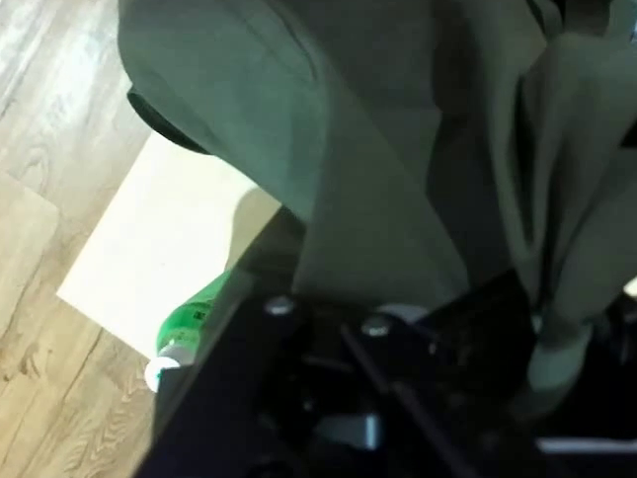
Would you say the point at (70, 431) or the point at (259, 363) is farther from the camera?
The point at (70, 431).

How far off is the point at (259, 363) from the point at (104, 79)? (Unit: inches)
Approximately 47.0in.

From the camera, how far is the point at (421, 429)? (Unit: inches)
Approximately 3.7in.

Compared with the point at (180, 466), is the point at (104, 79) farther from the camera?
Yes.

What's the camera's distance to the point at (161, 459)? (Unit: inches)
Approximately 3.7in.

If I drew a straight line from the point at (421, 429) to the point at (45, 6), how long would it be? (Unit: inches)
Approximately 50.1in.

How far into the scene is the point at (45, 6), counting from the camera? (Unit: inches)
Approximately 47.9in.

